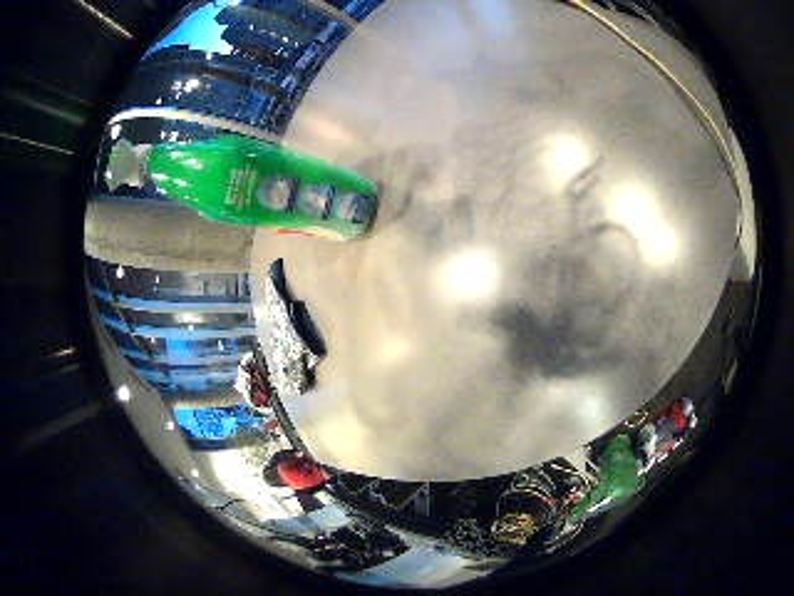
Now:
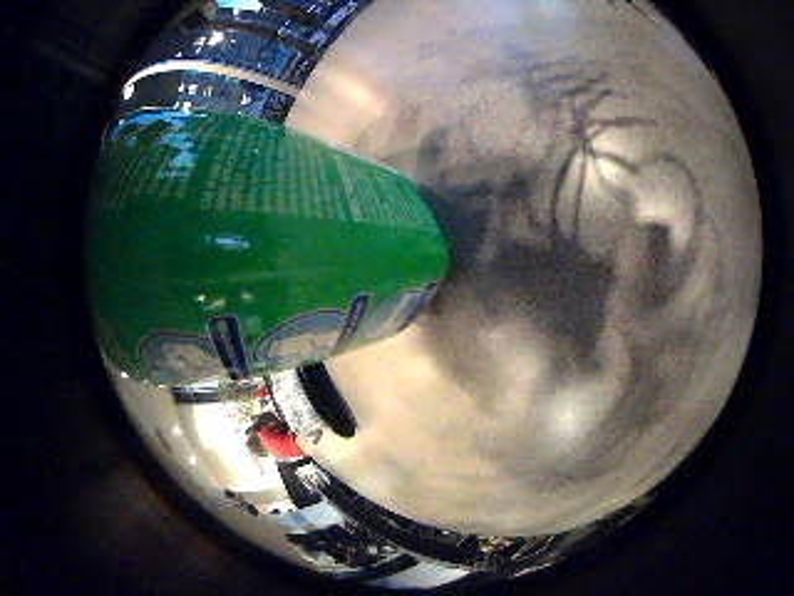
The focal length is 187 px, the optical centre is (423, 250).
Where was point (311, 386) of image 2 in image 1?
[299, 326]
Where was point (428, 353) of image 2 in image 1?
[347, 253]
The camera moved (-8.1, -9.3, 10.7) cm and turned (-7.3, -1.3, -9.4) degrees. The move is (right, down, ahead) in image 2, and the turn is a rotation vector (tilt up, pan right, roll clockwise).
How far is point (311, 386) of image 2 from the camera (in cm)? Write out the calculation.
Same point in image 1: (299, 326)
Lens distortion: too large to triangulate
Depth ~ 15.4 cm
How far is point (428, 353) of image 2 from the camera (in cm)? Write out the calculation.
Same point in image 1: (347, 253)
Lens distortion: too large to triangulate
Depth ~ 9.5 cm
